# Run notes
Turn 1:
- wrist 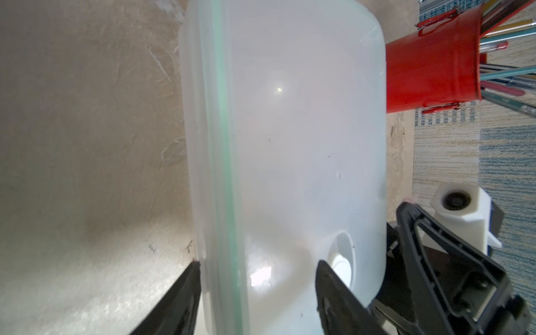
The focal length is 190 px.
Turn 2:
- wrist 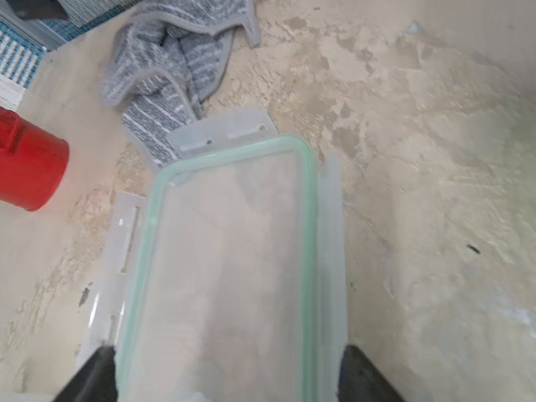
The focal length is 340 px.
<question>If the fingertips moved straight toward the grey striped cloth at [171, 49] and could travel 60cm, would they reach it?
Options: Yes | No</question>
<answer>Yes</answer>
